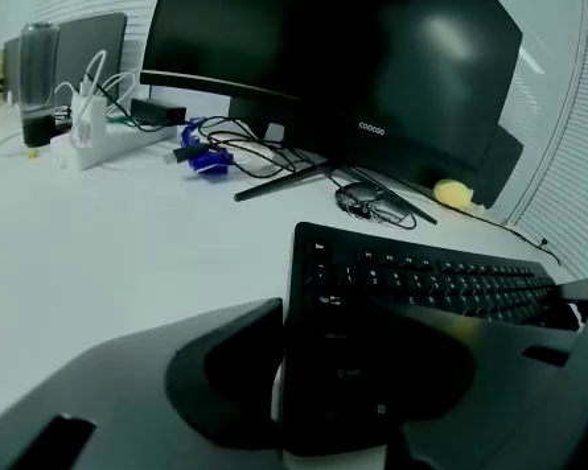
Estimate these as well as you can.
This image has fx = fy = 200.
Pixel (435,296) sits 11.9 cm from the camera.
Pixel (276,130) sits 37.0 cm from the camera.
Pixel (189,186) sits 22.2 cm from the camera.
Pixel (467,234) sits 30.8 cm from the camera.
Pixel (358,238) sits 13.6 cm from the camera.
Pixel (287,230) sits 20.7 cm from the camera.
